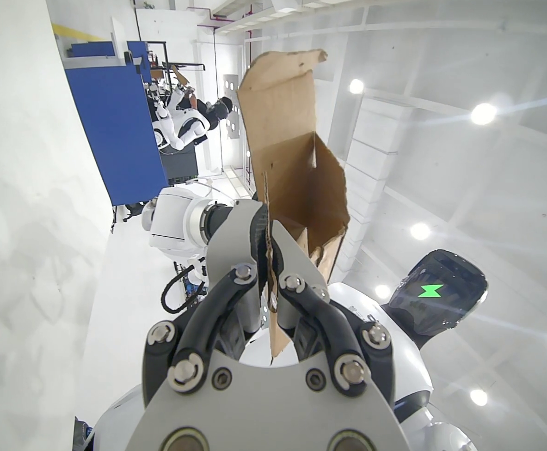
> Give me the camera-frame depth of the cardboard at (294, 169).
16.2 centimetres
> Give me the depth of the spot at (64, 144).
36.8 centimetres
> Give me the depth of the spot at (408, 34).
328.2 centimetres
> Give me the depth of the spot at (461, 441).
33.7 centimetres
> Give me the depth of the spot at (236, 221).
11.6 centimetres
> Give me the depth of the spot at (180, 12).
529.9 centimetres
